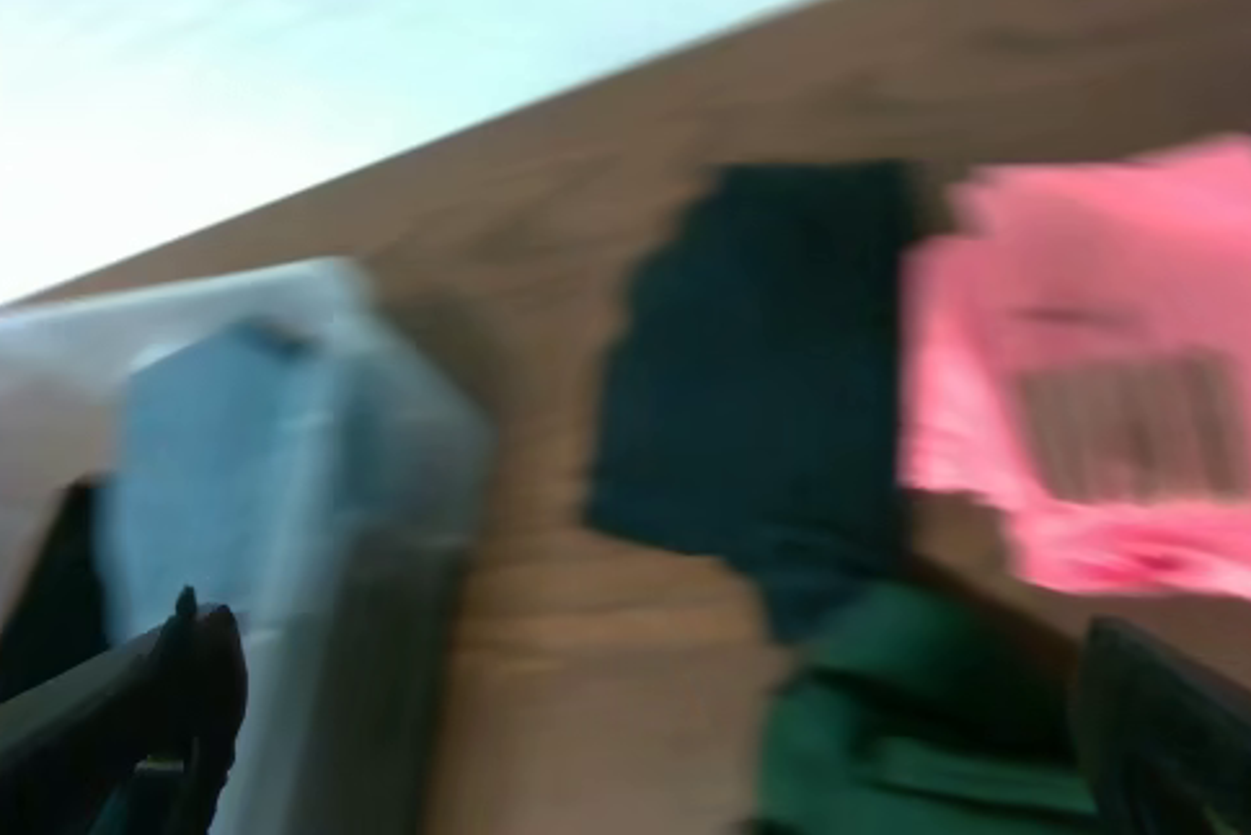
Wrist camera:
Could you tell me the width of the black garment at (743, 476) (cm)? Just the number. 13.6
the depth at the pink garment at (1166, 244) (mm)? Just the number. 315
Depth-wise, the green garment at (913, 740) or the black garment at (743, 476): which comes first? green garment
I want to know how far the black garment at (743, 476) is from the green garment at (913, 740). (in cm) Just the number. 12.3
